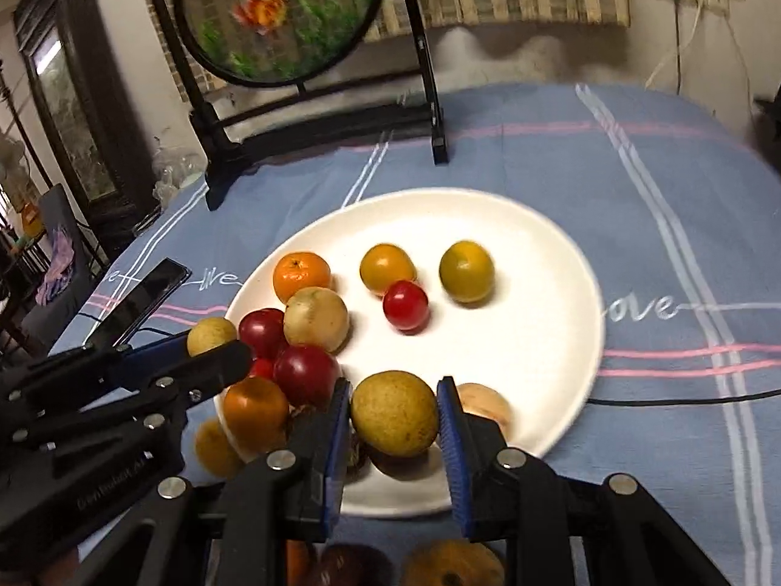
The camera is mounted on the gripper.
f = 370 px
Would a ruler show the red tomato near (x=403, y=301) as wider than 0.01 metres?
yep
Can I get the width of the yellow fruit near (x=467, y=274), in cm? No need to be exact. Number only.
4
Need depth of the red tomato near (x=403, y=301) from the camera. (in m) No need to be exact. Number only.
0.23
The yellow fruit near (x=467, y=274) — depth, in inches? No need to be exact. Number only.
9
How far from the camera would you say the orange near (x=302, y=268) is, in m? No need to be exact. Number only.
0.26
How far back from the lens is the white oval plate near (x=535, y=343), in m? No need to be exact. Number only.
0.21
